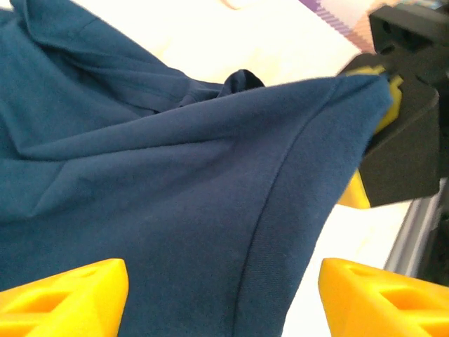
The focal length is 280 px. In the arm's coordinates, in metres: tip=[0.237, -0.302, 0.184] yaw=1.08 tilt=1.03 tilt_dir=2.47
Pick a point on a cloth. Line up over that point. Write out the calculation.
Cloth: at (86, 200)
Spot straight below the gripper: (164, 310)
Error right in the picture ≈ -0.067 m
Error up in the picture ≈ 0.063 m
Picture right, in the arm's axes = (cos(yaw), sin(yaw)) = (cos(1.08), sin(1.08)) = (0.471, 0.882)
Picture up, in the arm's axes = (-sin(yaw), cos(yaw)) = (-0.882, 0.471)
Move = error right × picture right + error up × picture up = -0.067 × (0.471, 0.882) + 0.063 × (-0.882, 0.471) = (-0.087, -0.029) m
New position = tip + move = (0.237, -0.302) + (-0.087, -0.029) = (0.150, -0.331) m
Length of the move = √((-0.087)² + (-0.029)²) = 0.092 m
Lined up already (within 0.02 m)? 0.092 ≥ 0.02, so no
